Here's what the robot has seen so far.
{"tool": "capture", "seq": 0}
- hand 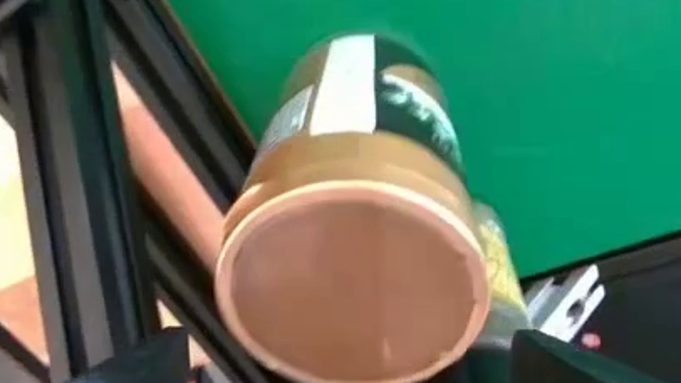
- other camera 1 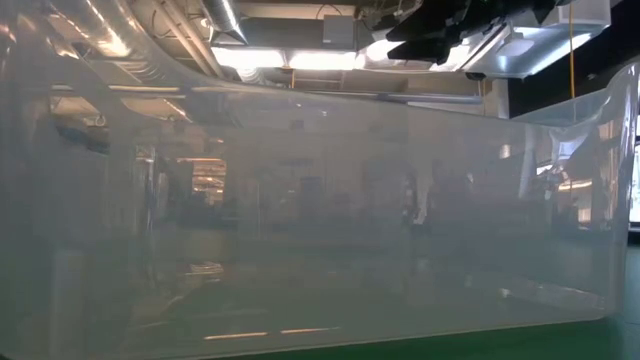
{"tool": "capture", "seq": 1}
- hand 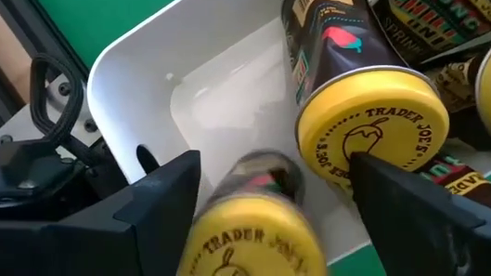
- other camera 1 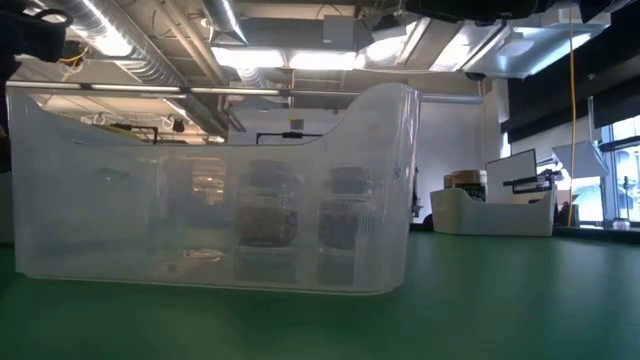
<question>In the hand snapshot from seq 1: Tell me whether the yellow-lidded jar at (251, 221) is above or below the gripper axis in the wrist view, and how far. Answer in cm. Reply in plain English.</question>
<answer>0.2 cm down.</answer>
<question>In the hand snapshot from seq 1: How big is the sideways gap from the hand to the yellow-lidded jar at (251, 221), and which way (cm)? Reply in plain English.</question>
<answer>Probably 0.7 cm left.</answer>
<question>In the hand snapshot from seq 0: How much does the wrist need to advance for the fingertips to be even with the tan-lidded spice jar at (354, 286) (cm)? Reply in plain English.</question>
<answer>Estimated 1.2 cm.</answer>
